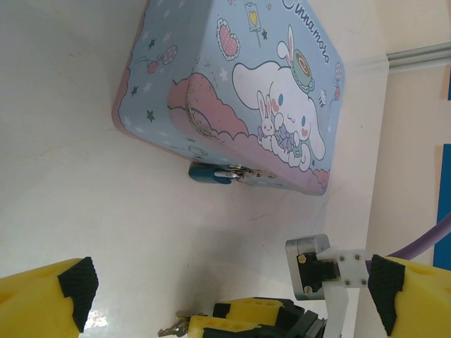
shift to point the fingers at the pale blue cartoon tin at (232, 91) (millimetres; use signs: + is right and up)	1, 46
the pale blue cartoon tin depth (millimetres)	143
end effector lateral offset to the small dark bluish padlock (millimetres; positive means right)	-16
